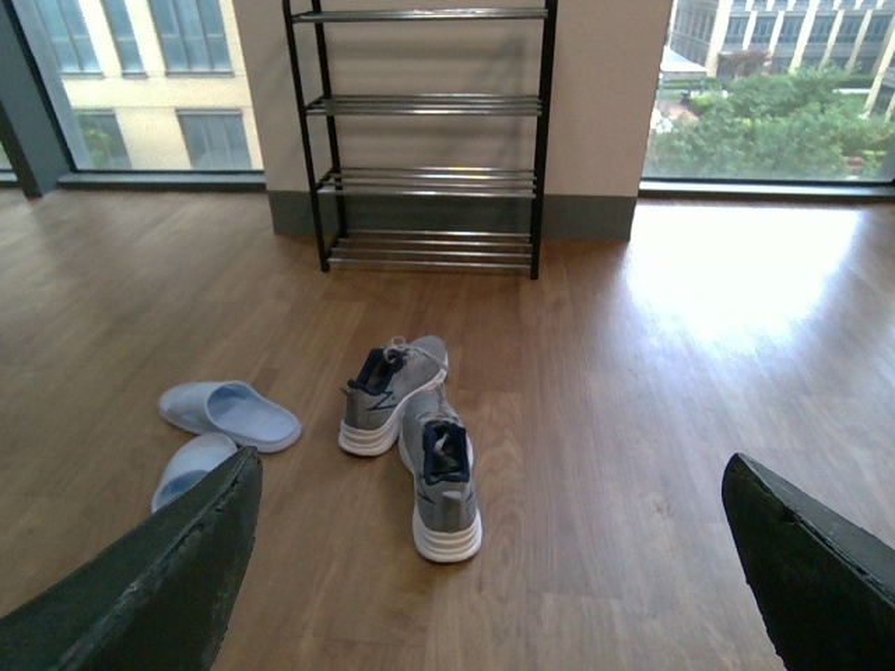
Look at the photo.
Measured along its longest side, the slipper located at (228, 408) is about 231 millimeters.
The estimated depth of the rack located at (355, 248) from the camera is 1474 millimeters.
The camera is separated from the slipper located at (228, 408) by 856 millimeters.
